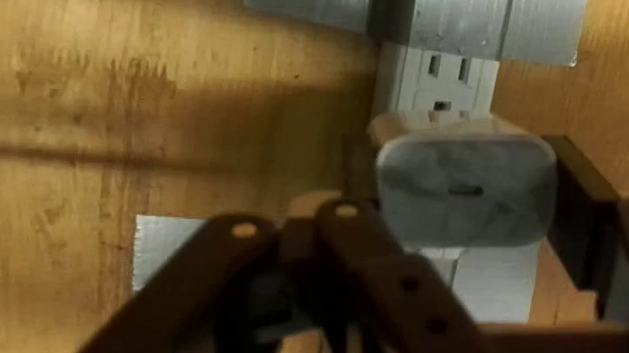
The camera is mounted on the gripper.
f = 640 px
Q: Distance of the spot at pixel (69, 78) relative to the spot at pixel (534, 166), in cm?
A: The vector from the spot at pixel (534, 166) to the spot at pixel (69, 78) has a length of 19cm.
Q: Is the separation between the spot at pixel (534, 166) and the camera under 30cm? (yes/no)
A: yes
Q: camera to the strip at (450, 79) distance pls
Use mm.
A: The estimated depth of the strip at (450, 79) from the camera is 257mm.
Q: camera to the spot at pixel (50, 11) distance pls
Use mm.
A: The spot at pixel (50, 11) sits 251mm from the camera.
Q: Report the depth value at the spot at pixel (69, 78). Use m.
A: In this image, the depth of the spot at pixel (69, 78) is roughly 0.26m.
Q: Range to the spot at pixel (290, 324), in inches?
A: Relative to the camera, the spot at pixel (290, 324) sits at a depth of 5in.
